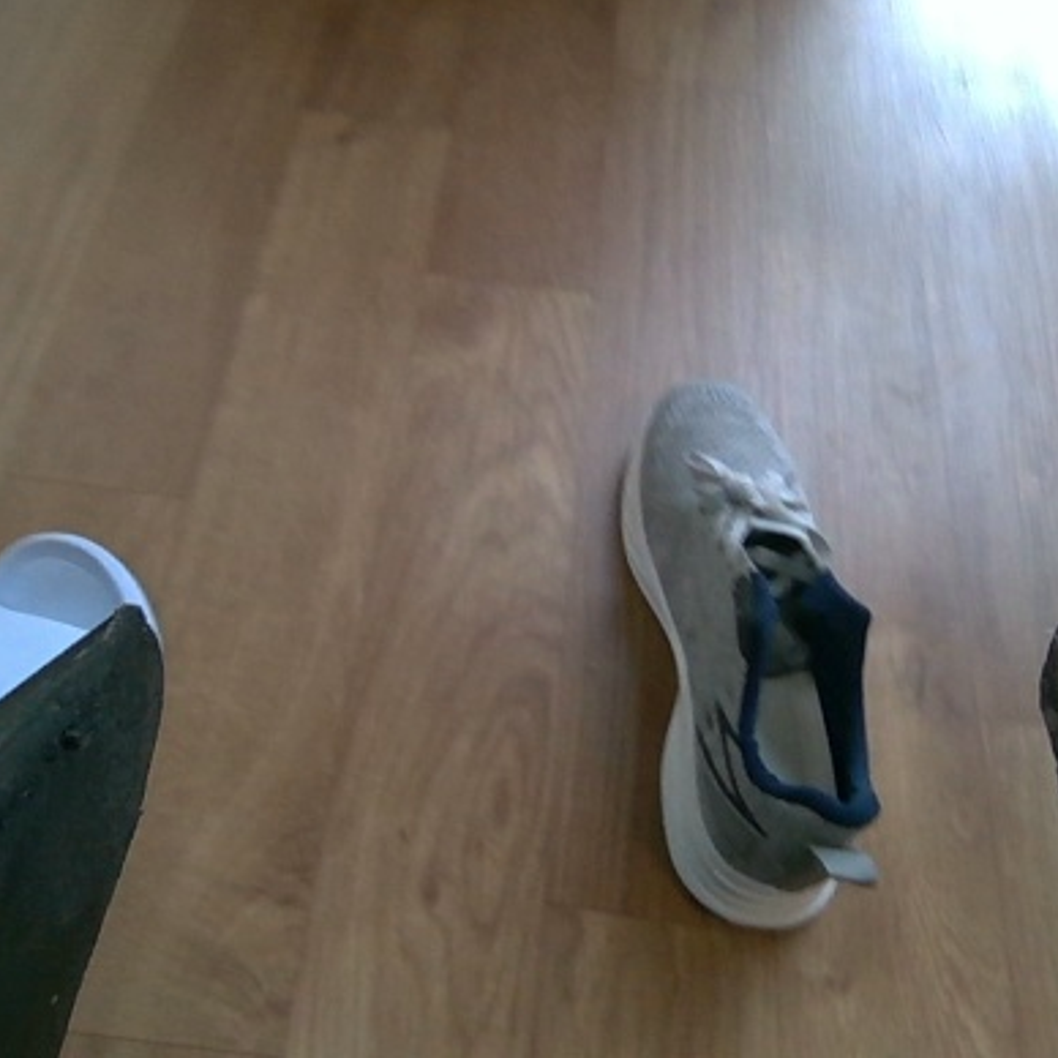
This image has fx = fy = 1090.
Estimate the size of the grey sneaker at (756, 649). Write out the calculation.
Real span ~ 26.0 cm
Edge pixels: (718, 386), (796, 926)
Span in pixels = sqrt((796 - 718)**2 + (926 - 386)**2) = 546 px
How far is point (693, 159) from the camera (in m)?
0.736
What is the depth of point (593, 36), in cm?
79.6
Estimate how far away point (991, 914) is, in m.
0.503
